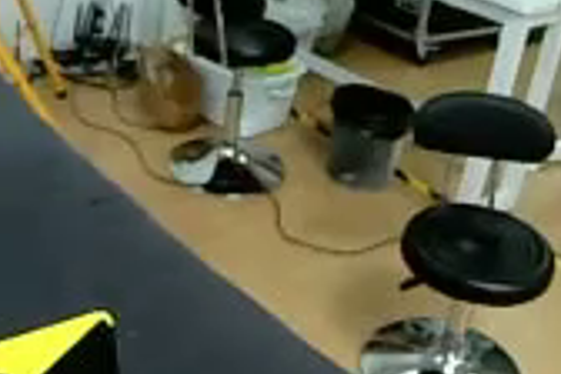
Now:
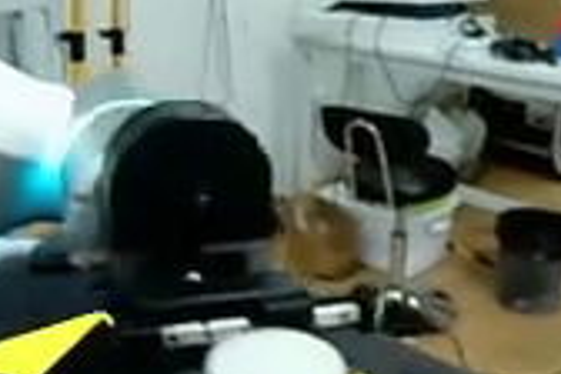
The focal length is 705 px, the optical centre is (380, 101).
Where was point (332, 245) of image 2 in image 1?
[176, 97]
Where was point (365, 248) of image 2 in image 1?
[209, 104]
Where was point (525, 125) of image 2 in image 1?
[393, 7]
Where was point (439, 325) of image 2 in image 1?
[267, 186]
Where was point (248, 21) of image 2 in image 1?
out of view
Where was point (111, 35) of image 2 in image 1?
out of view
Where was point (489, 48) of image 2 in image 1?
out of view
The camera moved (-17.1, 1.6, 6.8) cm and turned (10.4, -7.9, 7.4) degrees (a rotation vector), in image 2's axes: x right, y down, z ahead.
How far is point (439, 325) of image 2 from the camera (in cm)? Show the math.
Match in image 1: (267, 186)
Lens distortion: too large to triangulate
Depth by eye ≈ 192.7 cm
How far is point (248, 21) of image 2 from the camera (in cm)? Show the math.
Match in image 1: out of view, so can't triangulate
Depth by eye ≈ 264.6 cm
